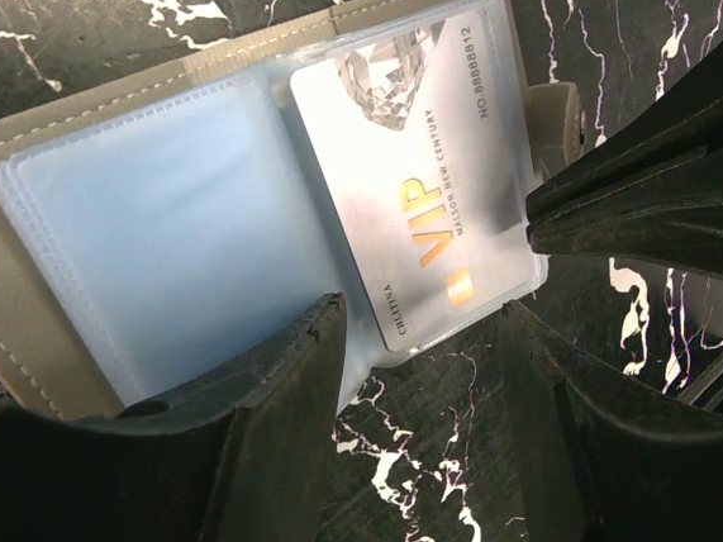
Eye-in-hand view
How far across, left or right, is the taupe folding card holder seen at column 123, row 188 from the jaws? 2.1 inches to the left
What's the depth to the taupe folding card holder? approx. 3.9 inches
